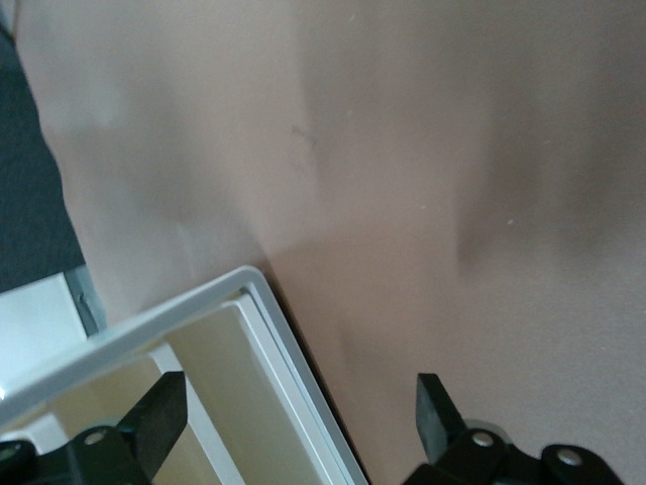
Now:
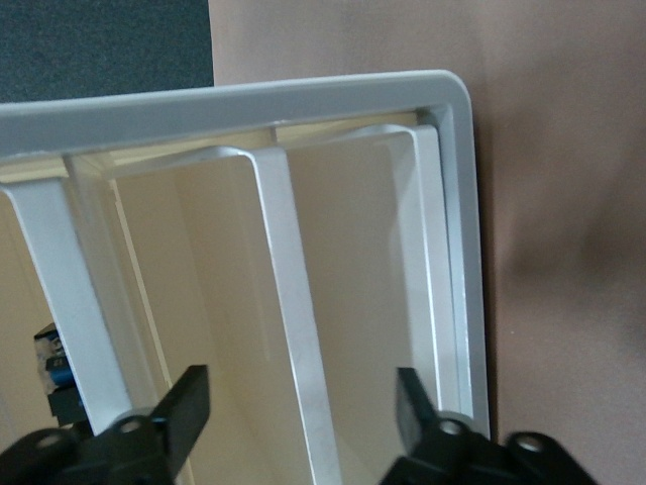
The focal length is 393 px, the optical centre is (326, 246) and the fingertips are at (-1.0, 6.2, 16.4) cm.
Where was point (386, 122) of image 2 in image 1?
[221, 301]
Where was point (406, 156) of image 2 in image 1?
[239, 314]
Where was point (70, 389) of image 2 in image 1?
out of view
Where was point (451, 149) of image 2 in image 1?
[261, 303]
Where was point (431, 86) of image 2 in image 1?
[237, 278]
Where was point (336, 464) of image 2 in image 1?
out of view
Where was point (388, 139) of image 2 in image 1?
[226, 310]
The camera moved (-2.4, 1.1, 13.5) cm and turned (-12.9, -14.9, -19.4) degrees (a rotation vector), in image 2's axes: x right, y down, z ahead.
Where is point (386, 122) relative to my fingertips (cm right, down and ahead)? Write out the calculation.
Same point in image 1: (221, 301)
Lens distortion: small
Corrected for the turn = (221, 301) rotated by (12.9, 14.9, 19.4) degrees = (327, 193)
Shift in y = 193 - 122 = 71 px
Pixels from centre = 193 - 246 = -53 px
Depth = (focal length * move down - pixels from centre * move ahead) / shift = (393 * 1.1 - (-53) * 13.5) / 71 = (432.3 - (-715.5)) / 71 = 1147.8 / 71 = 16.2 cm
Right of the camera = (x - centre x) * depth / focal length = (386 - 326) * 16.2 / 393 = 2.5 cm
Down from the camera = (y - centre y) * depth / focal length = (122 - 246) * 16.2 / 393 = -5.1 cm
Offset = (right, down, depth) - fingertips = (2.5, -5.1, 16.2) - (-1.0, 6.2, 16.4) = (3.5, -11.3, -0.2) cm
Between the fingers? no
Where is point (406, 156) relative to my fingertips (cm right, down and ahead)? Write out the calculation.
Same point in image 1: (239, 314)
Lens distortion: small
Corrected for the turn = (239, 314) rotated by (12.9, 14.9, 19.4) degrees = (339, 211)
Shift in x = 339 - 406 = -67 px
Pixels from centre = 339 - 326 = 13 px
Depth = (focal length * move right - pixels from centre * move ahead) / shift = (393 * (-2.4) - 13 * 13.5) / (-67) = (-943.2 - 175.5) / (-67) = -1118.7 / (-67) = 16.7 cm
Right of the camera = (x - centre x) * depth / focal length = (406 - 326) * 16.7 / 393 = 3.4 cm
Down from the camera = (y - centre y) * depth / focal length = (156 - 246) * 16.7 / 393 = -3.8 cm
Offset = (right, down, depth) - fingertips = (3.4, -3.8, 16.7) - (-1.0, 6.2, 16.4) = (4.4, -10.0, 0.3) cm
Between the fingers? no
